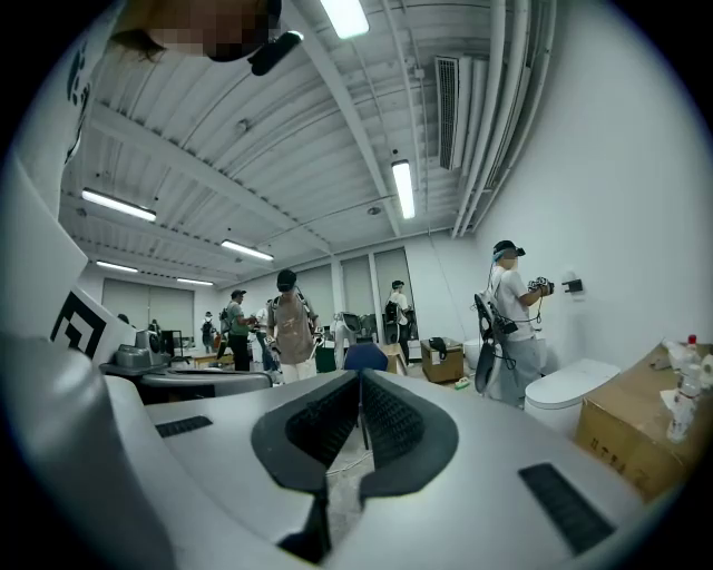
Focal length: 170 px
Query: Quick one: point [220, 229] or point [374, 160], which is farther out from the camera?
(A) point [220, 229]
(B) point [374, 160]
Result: A
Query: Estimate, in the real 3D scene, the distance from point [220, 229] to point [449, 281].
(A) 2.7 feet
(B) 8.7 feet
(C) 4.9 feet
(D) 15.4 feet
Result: D
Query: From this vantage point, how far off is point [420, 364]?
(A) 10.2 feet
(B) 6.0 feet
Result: A
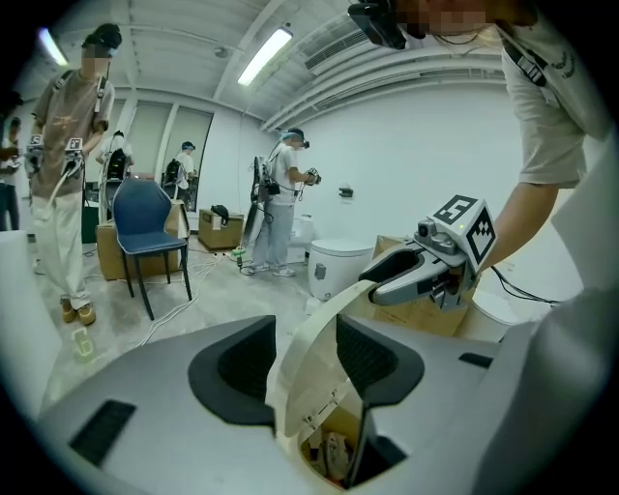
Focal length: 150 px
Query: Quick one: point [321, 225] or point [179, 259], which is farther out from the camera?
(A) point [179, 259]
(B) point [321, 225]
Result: B
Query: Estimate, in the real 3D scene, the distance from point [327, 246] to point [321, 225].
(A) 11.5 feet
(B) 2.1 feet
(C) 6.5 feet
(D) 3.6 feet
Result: D
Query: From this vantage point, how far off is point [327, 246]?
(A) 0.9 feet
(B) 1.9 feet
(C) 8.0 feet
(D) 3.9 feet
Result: D
